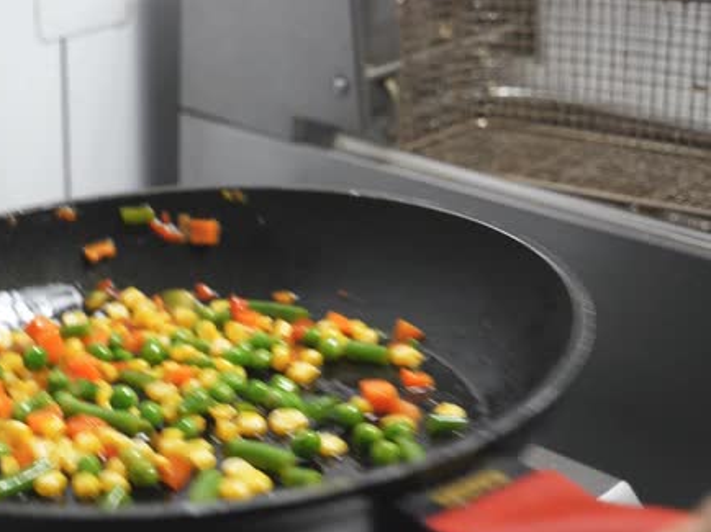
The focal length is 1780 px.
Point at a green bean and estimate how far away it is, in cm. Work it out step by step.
Position in the image: (105, 414)
Opposite edges: (56, 398), (151, 429)
Size in pixels = sqrt((151 - 56)^2 + (429 - 398)^2) = 100 px
Physical size ≈ 3.6 cm
Distance from the camera = focal length * physical size / size in pixels = 1780 * 3.6 / 100 = 64.1 cm
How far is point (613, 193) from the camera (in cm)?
77.9
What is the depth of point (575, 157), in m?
0.842
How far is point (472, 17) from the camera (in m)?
0.863
